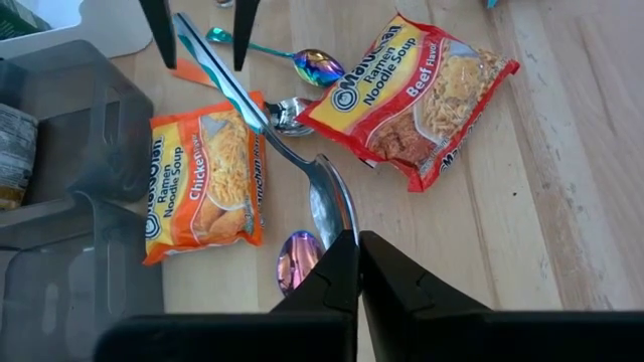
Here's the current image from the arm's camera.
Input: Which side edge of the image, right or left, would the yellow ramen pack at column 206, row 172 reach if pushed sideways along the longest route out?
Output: right
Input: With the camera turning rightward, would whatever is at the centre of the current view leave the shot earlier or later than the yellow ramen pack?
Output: later
